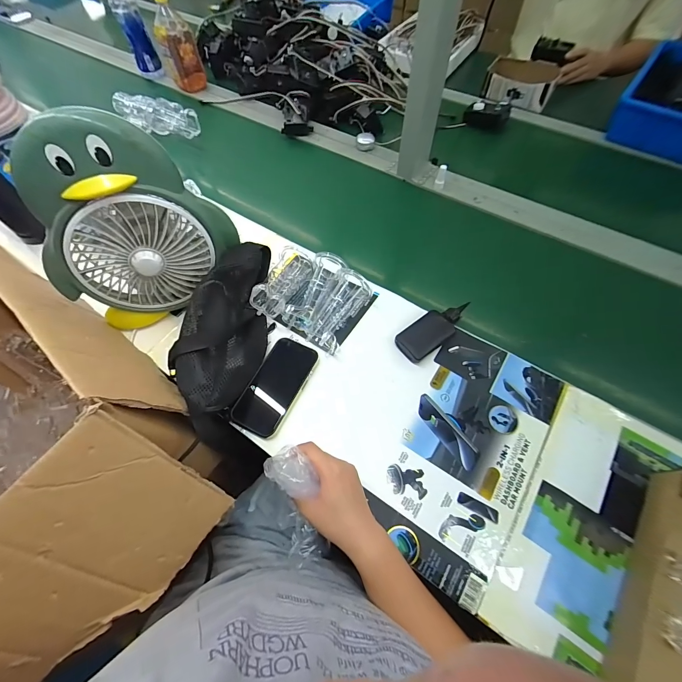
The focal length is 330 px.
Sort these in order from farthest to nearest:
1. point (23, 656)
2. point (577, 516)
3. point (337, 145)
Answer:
point (337, 145) > point (577, 516) > point (23, 656)

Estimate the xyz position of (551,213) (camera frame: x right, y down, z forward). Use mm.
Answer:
(416, -253, 645)

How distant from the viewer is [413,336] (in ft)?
1.70

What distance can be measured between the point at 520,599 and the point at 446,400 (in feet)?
0.78

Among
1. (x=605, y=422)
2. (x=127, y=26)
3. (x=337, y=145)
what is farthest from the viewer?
(x=127, y=26)

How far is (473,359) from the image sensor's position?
0.51 metres

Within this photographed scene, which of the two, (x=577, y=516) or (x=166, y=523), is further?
(x=577, y=516)

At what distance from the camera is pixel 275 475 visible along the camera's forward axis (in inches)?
14.36

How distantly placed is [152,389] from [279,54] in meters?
0.97

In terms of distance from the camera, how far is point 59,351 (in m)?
0.34

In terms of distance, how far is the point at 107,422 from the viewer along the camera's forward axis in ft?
0.98

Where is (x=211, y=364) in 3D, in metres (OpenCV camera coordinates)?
(-0.179, 0.032, 0.451)

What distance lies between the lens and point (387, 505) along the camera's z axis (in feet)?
1.37

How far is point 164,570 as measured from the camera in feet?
1.12

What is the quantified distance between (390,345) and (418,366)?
55mm

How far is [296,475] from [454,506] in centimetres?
20.9

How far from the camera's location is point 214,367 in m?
0.45

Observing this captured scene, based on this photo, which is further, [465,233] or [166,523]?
[465,233]

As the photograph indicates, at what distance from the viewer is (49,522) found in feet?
0.92

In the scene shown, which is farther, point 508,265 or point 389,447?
point 508,265

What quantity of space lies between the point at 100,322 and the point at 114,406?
26.6 centimetres

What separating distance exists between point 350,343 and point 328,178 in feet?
2.11

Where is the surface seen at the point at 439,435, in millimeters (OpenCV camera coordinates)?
(139, 133, 460)
